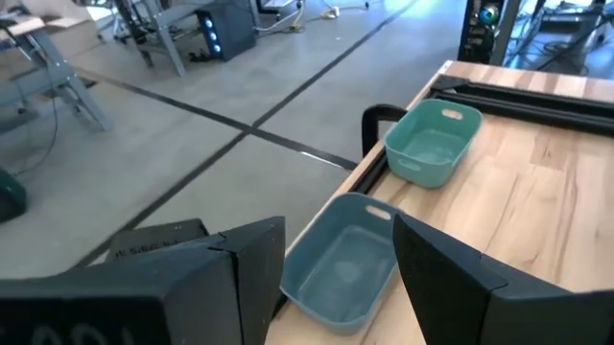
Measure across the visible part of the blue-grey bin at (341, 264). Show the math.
True span ≈ 11.8 cm
Edges: (299, 237), (388, 281)
Span in pixels = √((388 - 299)² + (281 - 237)²) = 99 px
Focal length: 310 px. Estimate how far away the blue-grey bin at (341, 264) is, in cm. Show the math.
Depth = focal length × true span / span in pixels = 310 × 11.8 / 99 = 36.9 cm
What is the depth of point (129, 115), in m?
2.701
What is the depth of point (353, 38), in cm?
311.7
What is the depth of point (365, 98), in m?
2.271
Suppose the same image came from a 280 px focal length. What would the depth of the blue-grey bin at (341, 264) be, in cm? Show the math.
Depth = focal length × true span / span in pixels = 280 × 11.8 / 99 = 33.4 cm
